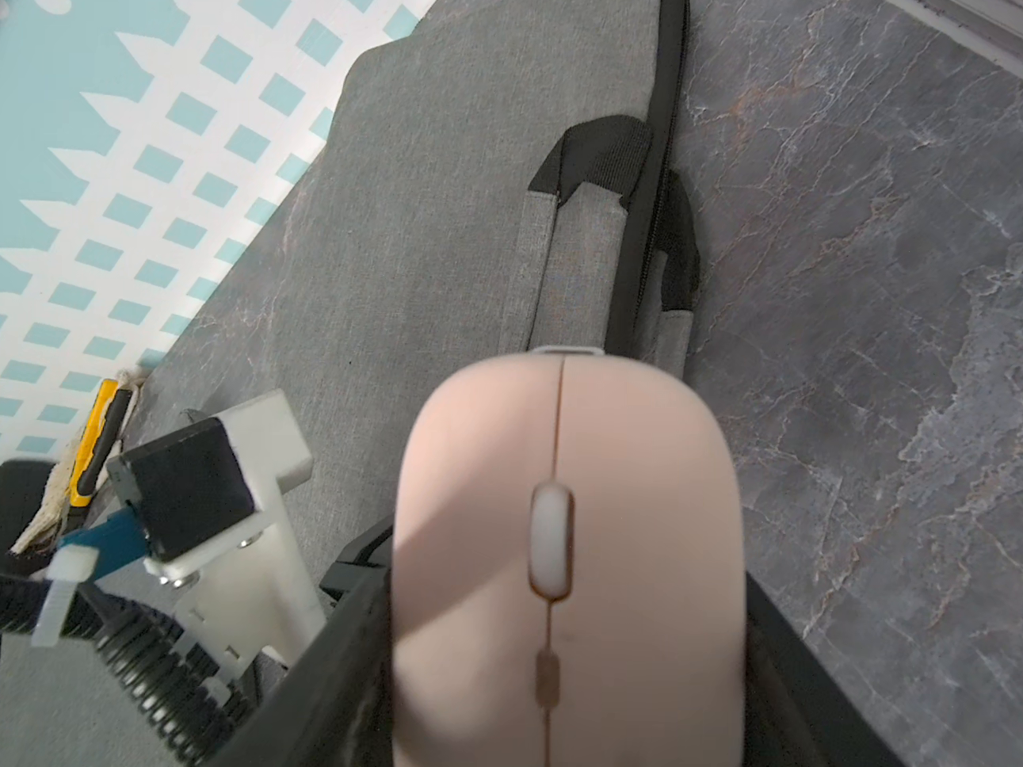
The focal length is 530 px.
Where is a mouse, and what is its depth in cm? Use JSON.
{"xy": [568, 557], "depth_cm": 7.6}
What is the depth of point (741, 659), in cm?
7.6
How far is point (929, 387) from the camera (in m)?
0.19
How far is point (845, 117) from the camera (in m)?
0.24
